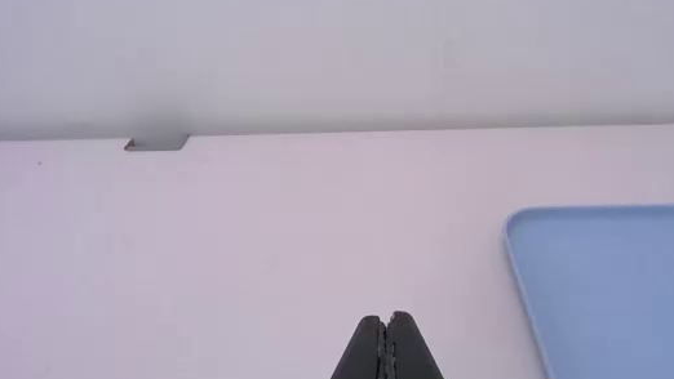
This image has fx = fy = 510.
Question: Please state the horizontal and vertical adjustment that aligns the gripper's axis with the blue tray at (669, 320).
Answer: Right 18.9 cm and down 17.4 cm

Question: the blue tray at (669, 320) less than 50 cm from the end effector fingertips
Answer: Yep

